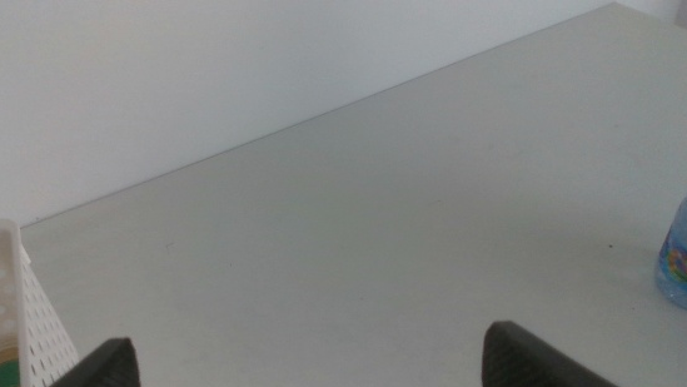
Hit the yellowish bottle @ (1,370) sideways toward the nearest side edge of the frame. Which way is that, left or right?
Options: right | left
left
Because of the yellowish bottle @ (1,370), which side of the frame is the safe lane, right or left?
Options: right | left
right
